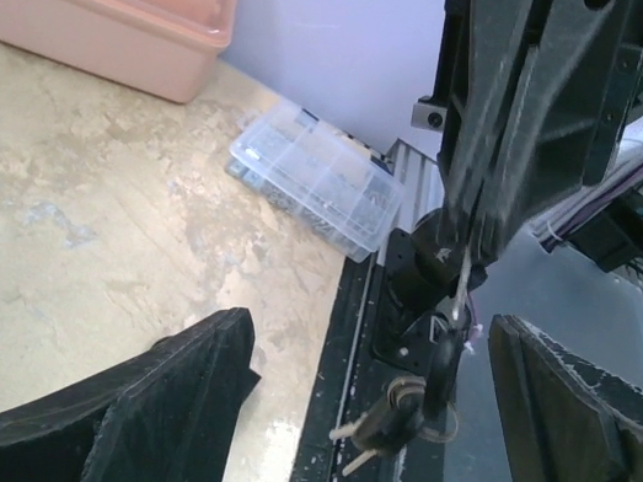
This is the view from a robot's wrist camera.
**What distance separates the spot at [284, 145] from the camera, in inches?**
Its depth is about 25.2 in.

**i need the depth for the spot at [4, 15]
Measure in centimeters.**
That's 55.3 cm.

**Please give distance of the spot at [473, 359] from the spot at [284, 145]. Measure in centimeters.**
I'd say 34.1 cm.

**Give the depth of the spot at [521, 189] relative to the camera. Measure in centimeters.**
Its depth is about 12.8 cm.

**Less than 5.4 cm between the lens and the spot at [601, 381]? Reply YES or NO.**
NO

